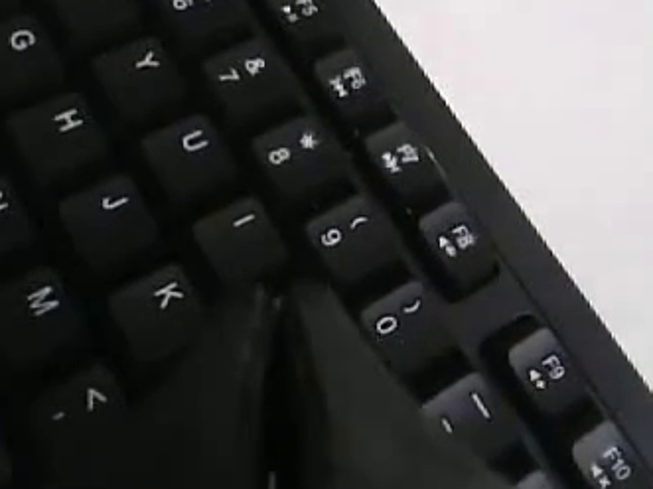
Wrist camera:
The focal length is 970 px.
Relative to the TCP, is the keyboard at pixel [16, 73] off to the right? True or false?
false

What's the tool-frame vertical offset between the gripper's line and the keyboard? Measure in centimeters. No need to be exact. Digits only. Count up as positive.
2

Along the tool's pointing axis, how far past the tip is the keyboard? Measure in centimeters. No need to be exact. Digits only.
7

